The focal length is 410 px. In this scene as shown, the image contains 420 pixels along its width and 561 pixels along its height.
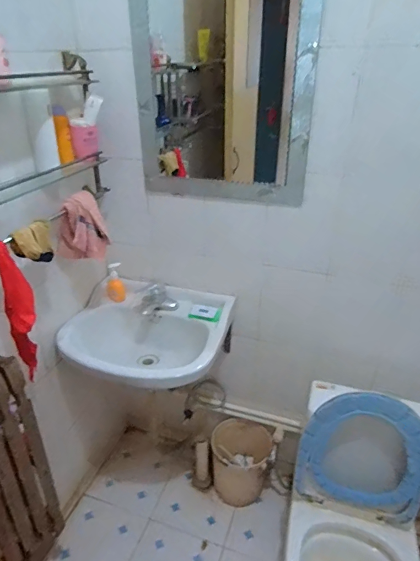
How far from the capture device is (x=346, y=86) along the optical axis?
1017 mm

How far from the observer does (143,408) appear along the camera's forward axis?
170.1 centimetres

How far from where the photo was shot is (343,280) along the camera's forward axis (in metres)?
1.363

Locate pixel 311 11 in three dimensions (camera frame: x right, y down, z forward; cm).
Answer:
(23.1, -61.5, 95.4)

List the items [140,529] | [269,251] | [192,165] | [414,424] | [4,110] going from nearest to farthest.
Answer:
[4,110] → [414,424] → [269,251] → [140,529] → [192,165]

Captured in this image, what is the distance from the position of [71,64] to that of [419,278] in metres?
1.211

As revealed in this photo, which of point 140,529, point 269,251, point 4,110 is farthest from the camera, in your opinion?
point 140,529

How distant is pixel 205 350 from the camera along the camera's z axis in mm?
1213

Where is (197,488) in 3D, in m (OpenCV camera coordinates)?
(-0.052, 0.867, 1.681)

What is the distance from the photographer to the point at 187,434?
1.663 metres

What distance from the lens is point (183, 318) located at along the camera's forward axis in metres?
1.392

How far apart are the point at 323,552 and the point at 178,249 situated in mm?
1096

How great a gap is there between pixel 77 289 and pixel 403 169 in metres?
1.078

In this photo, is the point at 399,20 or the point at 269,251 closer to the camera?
the point at 399,20

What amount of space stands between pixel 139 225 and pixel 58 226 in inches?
12.59

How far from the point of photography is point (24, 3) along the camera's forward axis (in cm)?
101.3

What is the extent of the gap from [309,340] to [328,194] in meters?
0.523

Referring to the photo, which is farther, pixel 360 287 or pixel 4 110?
pixel 360 287

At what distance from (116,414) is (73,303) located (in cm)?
62.4

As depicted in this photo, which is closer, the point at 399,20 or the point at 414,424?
the point at 399,20

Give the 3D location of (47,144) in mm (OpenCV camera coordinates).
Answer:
(-432, -358, 1074)

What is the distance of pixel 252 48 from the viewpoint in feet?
7.554

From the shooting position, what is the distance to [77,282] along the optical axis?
4.547 ft
